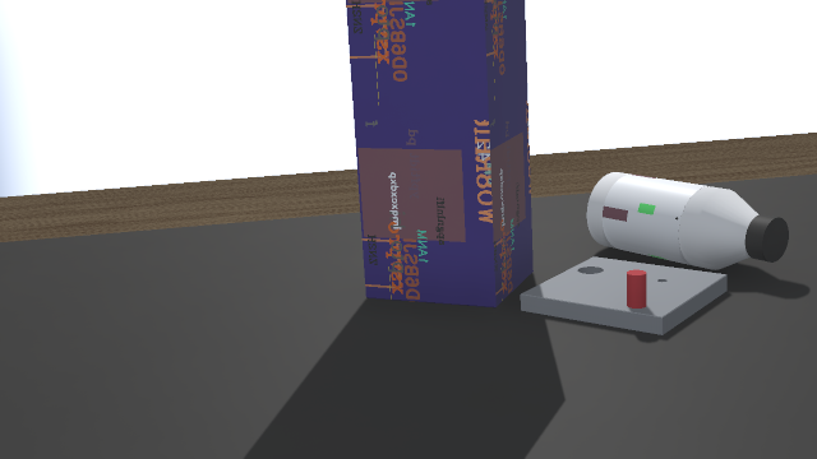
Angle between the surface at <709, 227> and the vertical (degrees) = 15
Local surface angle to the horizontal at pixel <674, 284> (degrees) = 0
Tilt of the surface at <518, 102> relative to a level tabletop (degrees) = 90
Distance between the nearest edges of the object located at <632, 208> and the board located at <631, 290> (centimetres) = 2
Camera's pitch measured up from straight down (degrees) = 76
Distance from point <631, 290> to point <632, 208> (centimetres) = 14
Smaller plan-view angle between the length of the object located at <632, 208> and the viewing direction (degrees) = 38
